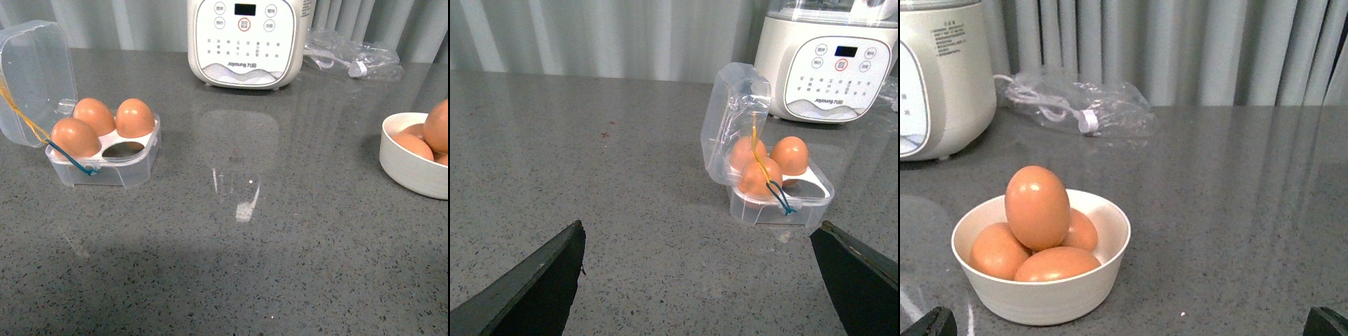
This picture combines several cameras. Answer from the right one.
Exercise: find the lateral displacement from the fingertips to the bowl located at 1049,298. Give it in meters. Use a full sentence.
The lateral shift required before the jaws line up with the bowl located at 1049,298 is 0.030 m left.
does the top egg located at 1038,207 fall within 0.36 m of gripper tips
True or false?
True.
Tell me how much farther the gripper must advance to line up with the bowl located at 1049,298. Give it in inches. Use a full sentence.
The bowl located at 1049,298 lies ahead of the gripper tips, along the gripper axis, by 4.5 in.
